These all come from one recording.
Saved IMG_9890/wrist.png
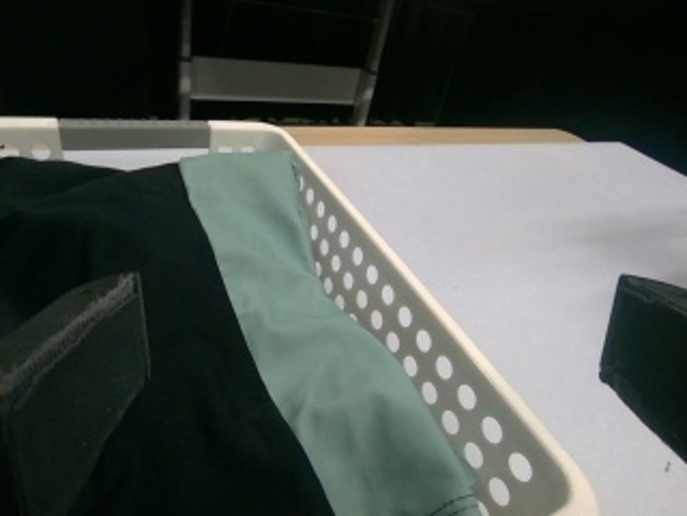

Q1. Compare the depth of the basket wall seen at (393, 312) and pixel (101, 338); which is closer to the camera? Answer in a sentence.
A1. Of the basket wall seen at (393, 312) and pixel (101, 338), the camera is closer to pixel (101, 338).

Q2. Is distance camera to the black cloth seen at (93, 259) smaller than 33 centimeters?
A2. yes

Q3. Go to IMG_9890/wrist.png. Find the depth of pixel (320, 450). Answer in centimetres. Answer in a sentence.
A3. The range from the camera to pixel (320, 450) is 16.1 centimeters.

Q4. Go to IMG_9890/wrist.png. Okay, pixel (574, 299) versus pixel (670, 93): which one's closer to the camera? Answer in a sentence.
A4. In the depth comparison of pixel (574, 299) and pixel (670, 93), the closer one is pixel (574, 299).

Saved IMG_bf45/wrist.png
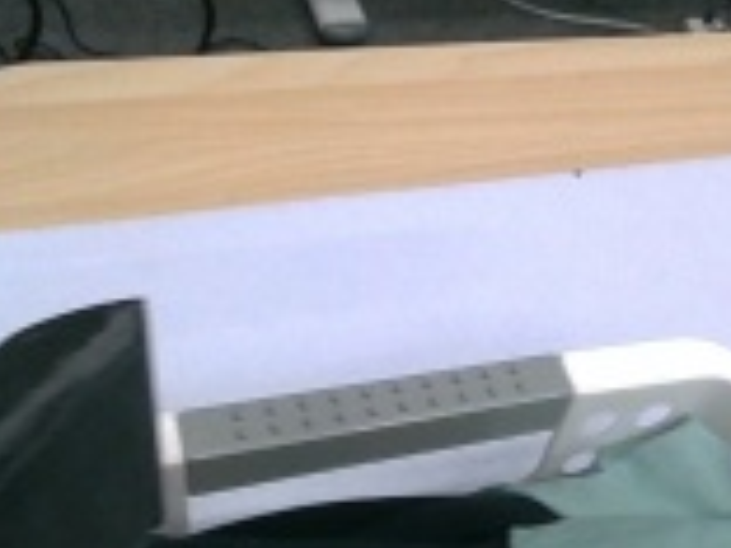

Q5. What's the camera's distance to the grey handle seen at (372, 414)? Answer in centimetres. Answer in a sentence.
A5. From where the picture was taken, the grey handle seen at (372, 414) is about 20.3 centimeters away.

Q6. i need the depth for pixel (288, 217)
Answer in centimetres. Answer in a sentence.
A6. Pixel (288, 217) appears at a camera distance of 33.4 centimeters.

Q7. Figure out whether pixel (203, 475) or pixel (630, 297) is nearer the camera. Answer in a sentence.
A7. Between pixel (630, 297) and pixel (203, 475), the lens is nearest to pixel (203, 475).

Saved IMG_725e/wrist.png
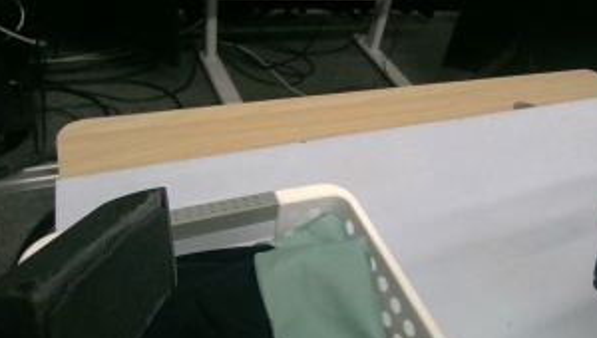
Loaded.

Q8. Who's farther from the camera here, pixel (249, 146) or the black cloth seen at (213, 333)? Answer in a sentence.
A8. Of pixel (249, 146) and the black cloth seen at (213, 333), the camera is farther from pixel (249, 146).

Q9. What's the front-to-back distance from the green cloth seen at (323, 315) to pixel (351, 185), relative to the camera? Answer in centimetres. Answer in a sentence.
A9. The distance from the camera to pixel (351, 185) exceeds that to the green cloth seen at (323, 315) by 16.8 centimeters.

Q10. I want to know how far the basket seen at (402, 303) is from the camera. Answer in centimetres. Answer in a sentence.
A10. The z-distance from the camera to the basket seen at (402, 303) is 22.3 centimeters.

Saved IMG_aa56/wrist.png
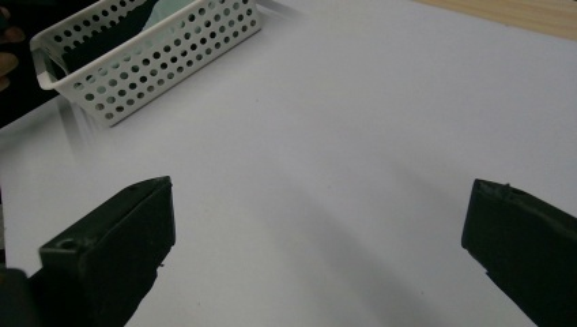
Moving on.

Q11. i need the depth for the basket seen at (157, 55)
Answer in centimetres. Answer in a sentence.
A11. The scene depth at the basket seen at (157, 55) is 34.0 centimeters.

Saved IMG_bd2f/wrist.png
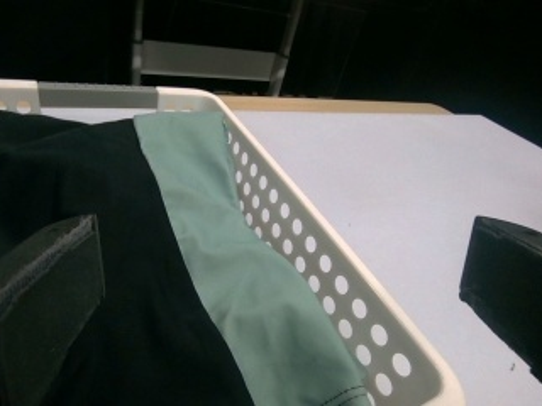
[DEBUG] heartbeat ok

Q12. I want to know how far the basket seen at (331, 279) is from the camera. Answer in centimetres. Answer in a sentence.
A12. Along the camera's viewing axis, the basket seen at (331, 279) is 18.4 centimeters out.

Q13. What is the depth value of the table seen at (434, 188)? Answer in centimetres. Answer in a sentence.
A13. Looking through the camera, the table seen at (434, 188) is about 43.4 centimeters away.

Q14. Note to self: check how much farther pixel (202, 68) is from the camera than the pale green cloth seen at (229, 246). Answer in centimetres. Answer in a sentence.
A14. Compared with the pale green cloth seen at (229, 246), pixel (202, 68) is farther from the lens by 160.0 centimeters.

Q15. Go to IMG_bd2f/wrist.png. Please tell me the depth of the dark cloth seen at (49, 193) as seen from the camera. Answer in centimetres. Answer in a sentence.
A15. The depth of the dark cloth seen at (49, 193) is 18.1 centimeters.

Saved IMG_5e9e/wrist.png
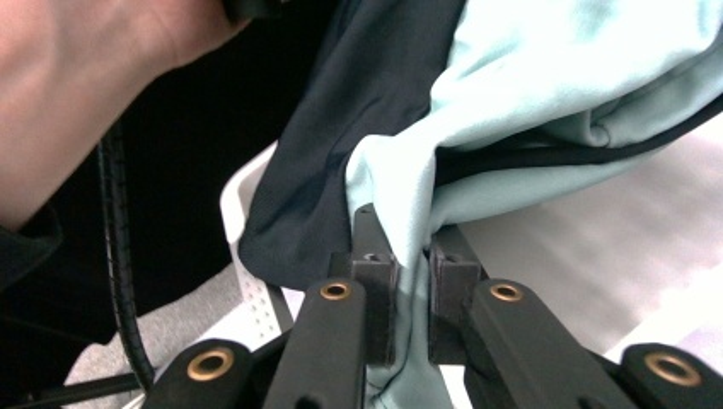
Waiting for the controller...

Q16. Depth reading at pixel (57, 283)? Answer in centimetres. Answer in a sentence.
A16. Measured from the camera, pixel (57, 283) is 92.5 centimeters away.

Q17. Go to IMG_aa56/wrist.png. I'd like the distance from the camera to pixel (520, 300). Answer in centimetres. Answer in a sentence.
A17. The camera is separated from pixel (520, 300) by 6.8 centimeters.

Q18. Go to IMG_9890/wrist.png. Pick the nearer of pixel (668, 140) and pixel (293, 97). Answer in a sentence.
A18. Pixel (668, 140) and pixel (293, 97) differ in depth, and the closer of them is pixel (668, 140).

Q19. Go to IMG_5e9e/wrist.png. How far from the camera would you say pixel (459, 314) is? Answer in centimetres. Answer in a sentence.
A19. The scene depth at pixel (459, 314) is 7.3 centimeters.

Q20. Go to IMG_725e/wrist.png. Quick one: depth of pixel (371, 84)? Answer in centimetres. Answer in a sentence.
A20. Pixel (371, 84) has a depth from the camera of 181.3 centimeters.

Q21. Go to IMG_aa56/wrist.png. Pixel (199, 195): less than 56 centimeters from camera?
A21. yes

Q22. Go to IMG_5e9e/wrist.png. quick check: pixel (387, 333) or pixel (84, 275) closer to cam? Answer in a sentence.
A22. Between pixel (84, 275) and pixel (387, 333), the nearer to the camera turns out to be pixel (387, 333).

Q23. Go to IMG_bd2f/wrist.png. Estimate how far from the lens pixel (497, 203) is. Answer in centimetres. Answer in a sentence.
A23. The distance between the camera and pixel (497, 203) comes out to 44.4 centimeters.

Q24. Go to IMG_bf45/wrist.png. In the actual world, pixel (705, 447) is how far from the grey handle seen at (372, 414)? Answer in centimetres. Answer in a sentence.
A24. The segment joining pixel (705, 447) and the grey handle seen at (372, 414) has a length of 7.9 centimeters.

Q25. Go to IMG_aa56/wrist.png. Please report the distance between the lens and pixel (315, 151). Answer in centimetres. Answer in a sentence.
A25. Pixel (315, 151) sits 25.6 centimeters from the camera.

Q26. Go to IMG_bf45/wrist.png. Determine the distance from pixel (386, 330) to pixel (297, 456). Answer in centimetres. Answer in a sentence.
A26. The straight-line distance between pixel (386, 330) and pixel (297, 456) is 11.4 centimeters.

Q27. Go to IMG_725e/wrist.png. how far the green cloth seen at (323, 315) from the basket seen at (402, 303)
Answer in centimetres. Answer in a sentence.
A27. The distance from the green cloth seen at (323, 315) to the basket seen at (402, 303) is 4.3 centimeters.

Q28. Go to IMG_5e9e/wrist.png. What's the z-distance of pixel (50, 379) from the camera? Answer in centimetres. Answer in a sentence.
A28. The camera sees pixel (50, 379) at a depth of 105.0 centimeters.

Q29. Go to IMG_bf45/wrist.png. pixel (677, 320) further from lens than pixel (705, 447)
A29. yes

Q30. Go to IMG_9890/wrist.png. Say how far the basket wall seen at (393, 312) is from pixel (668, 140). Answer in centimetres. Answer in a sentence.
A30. distance from the basket wall seen at (393, 312) to pixel (668, 140) is roughly 134.2 centimeters

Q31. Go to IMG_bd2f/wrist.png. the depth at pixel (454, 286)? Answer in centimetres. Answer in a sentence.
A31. The distance between the lens and pixel (454, 286) is 30.2 centimeters.

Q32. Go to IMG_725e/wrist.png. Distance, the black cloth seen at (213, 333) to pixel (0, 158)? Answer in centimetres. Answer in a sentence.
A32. The straight-line distance between the black cloth seen at (213, 333) and pixel (0, 158) is 130.8 centimeters.

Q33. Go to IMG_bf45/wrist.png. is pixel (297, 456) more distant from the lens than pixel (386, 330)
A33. no

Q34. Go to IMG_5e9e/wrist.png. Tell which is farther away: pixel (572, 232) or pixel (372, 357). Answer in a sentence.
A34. Depth comparison of pixel (572, 232) and pixel (372, 357): the farther is pixel (572, 232).

